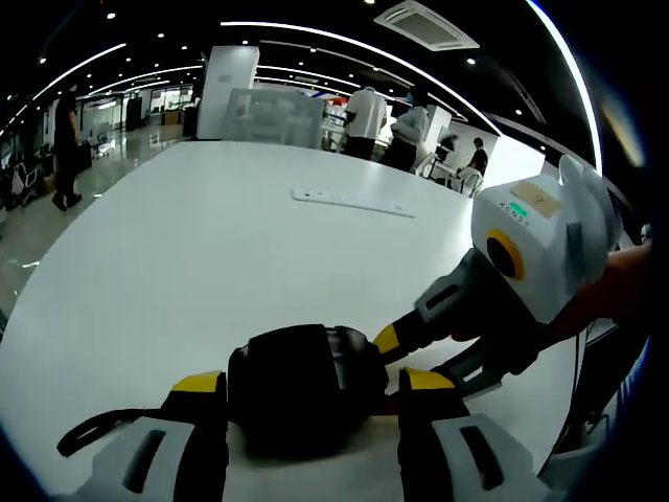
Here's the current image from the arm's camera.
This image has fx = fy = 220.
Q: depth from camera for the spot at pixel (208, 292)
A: 7.4 inches.
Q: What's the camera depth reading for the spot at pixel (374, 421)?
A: 5.1 inches, roughly.
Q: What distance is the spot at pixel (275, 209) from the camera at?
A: Looks like 13.0 inches.
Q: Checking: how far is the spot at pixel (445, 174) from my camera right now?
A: The spot at pixel (445, 174) sits about 134.6 inches away.
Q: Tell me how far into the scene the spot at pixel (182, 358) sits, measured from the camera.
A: Roughly 5.2 inches.
